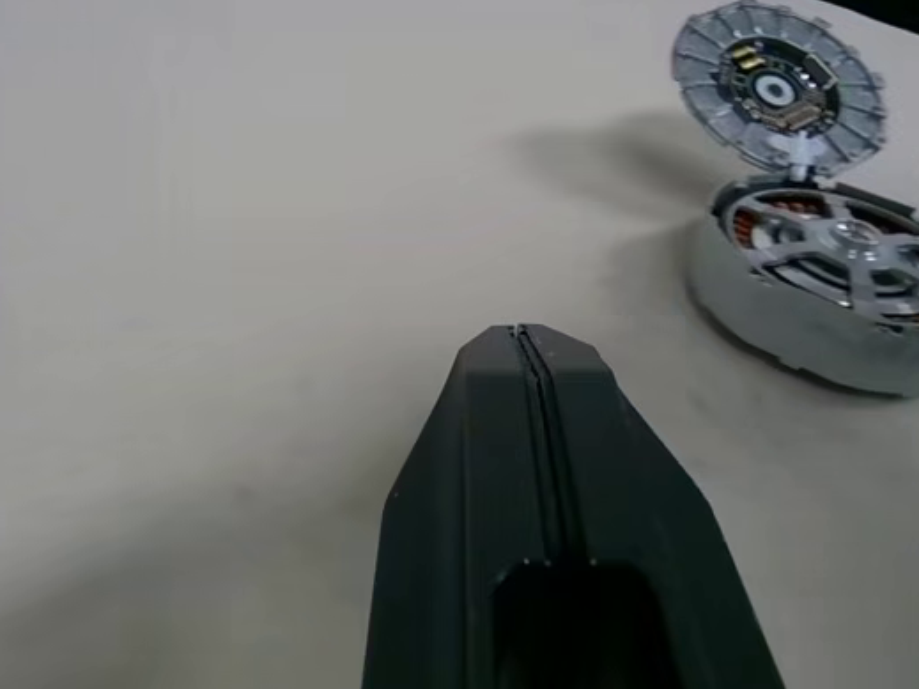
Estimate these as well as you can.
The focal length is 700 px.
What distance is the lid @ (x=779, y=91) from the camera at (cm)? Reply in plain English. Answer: The camera sees the lid @ (x=779, y=91) at a depth of 26.7 centimeters.
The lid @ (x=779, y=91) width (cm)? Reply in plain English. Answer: Measured across, the lid @ (x=779, y=91) comes to 8.3 centimeters.
